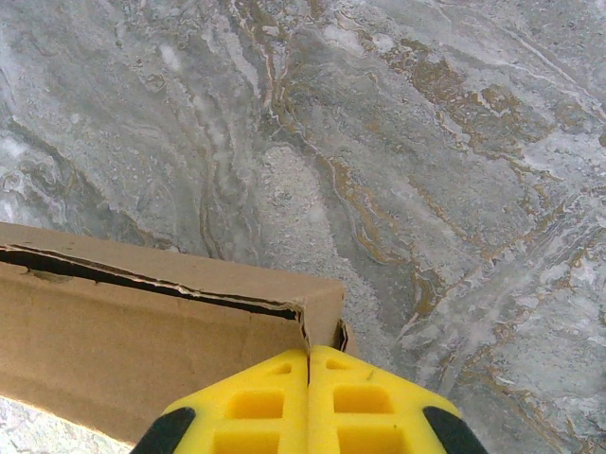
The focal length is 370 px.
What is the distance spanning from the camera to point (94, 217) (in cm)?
33.3

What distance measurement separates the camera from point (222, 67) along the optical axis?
311 millimetres

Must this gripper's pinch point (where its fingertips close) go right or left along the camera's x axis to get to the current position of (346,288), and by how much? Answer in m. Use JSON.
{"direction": "right", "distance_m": 0.028}

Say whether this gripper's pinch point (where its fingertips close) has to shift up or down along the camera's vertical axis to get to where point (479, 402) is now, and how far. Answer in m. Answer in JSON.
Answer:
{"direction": "down", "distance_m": 0.072}

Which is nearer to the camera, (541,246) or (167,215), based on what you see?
(541,246)

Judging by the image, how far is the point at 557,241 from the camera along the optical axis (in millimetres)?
223

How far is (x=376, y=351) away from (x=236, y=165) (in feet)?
0.574

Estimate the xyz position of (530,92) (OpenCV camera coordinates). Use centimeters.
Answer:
(14.7, -8.8, 23.8)

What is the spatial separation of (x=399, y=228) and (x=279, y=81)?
5.88 inches

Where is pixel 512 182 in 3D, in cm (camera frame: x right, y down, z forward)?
(13.3, -2.9, 23.5)

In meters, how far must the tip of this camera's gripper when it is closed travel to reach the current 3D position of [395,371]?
0.170

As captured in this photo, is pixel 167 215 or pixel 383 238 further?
pixel 167 215

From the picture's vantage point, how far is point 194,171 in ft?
1.006

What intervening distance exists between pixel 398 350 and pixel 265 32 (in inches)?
10.47

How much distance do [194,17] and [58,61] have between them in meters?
0.159

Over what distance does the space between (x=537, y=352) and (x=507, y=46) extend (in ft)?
0.650

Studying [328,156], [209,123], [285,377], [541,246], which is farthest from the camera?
[209,123]

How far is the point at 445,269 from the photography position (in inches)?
9.46

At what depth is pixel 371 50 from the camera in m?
0.273

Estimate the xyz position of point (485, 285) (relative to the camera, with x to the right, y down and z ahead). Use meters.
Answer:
(0.114, 0.037, 0.232)

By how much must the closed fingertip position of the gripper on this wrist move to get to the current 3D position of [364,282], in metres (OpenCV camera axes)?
(0.040, 0.002, 0.162)

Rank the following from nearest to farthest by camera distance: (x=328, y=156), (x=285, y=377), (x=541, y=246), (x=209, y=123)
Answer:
(x=285, y=377) → (x=541, y=246) → (x=328, y=156) → (x=209, y=123)

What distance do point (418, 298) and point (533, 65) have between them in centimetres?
17.0

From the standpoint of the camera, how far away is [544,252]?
0.225 m

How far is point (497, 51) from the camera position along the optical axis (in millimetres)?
247

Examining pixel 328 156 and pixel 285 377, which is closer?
pixel 285 377

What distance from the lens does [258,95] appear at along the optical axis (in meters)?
0.298
